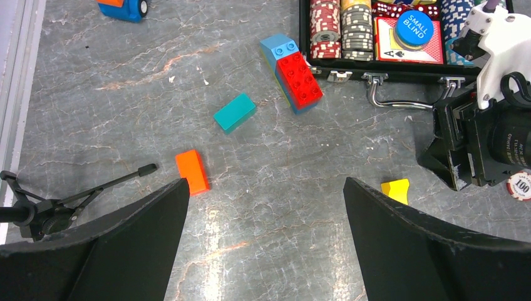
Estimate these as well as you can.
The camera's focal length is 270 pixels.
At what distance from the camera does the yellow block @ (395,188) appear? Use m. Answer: Around 0.33 meters
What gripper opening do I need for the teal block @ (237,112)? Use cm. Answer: Around 3 centimeters
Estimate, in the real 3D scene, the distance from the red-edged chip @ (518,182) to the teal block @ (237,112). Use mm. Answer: Around 389 millimeters
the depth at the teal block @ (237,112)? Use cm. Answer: Around 34 centimeters
